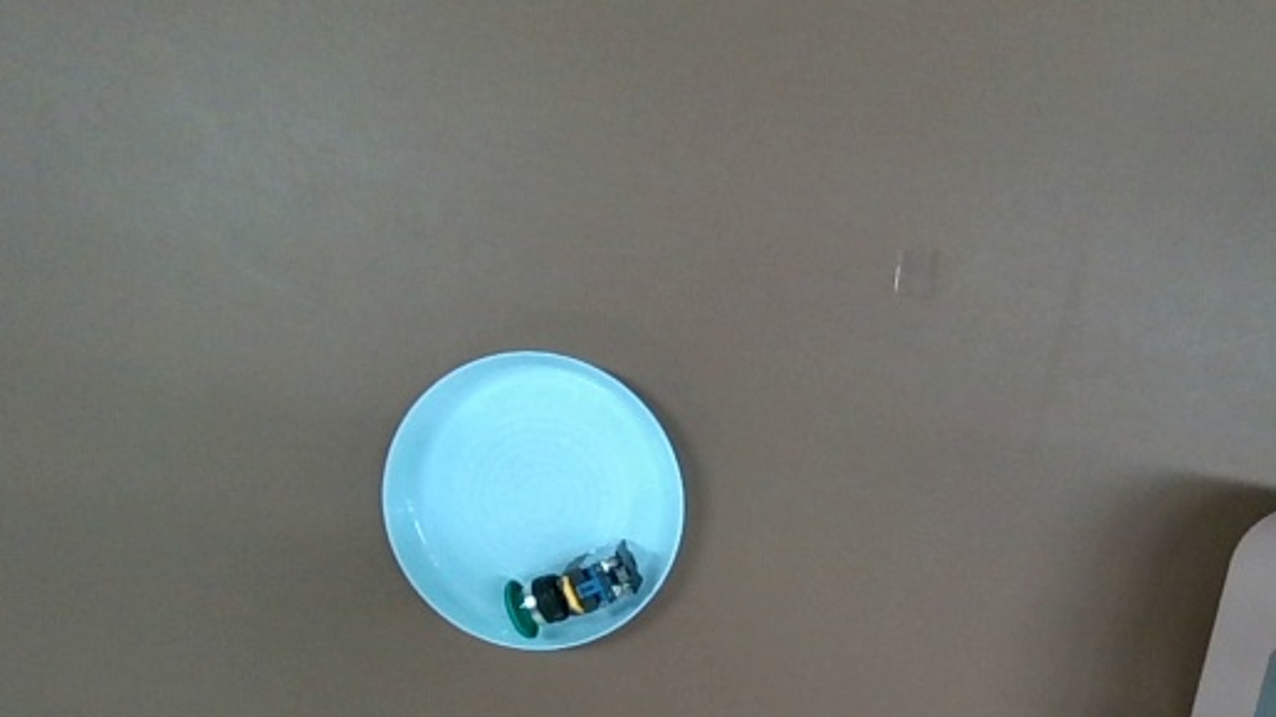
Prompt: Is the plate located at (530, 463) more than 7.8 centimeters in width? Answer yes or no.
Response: yes

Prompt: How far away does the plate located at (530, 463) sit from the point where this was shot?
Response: 59.6 centimeters

